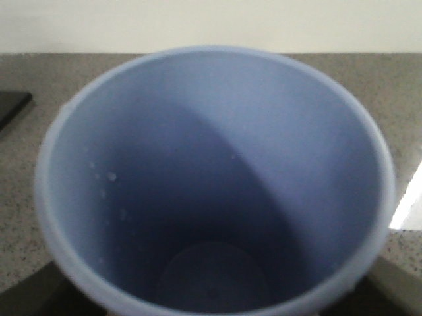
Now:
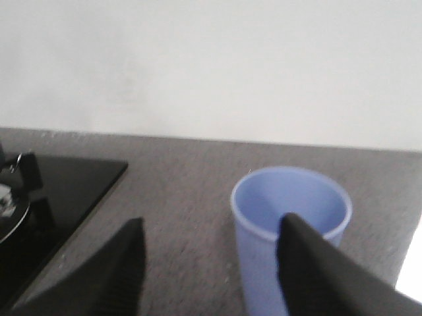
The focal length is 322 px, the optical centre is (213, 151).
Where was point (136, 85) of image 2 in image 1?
out of view
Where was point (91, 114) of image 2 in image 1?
out of view
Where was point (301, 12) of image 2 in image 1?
out of view
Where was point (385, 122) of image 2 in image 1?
[396, 11]
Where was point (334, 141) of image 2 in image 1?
[322, 44]
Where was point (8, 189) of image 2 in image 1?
out of view
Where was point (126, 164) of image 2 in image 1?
[27, 95]
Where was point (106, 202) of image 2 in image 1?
out of view
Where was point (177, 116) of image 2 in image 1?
[101, 20]
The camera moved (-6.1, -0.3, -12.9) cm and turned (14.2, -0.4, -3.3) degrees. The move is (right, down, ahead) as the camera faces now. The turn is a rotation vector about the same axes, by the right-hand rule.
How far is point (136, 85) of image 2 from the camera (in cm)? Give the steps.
Match in image 1: out of view, so can't triangulate
Depth by eye: about 52.0 cm
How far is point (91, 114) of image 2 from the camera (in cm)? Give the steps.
Match in image 1: out of view, so can't triangulate
Depth by eye: about 56.9 cm
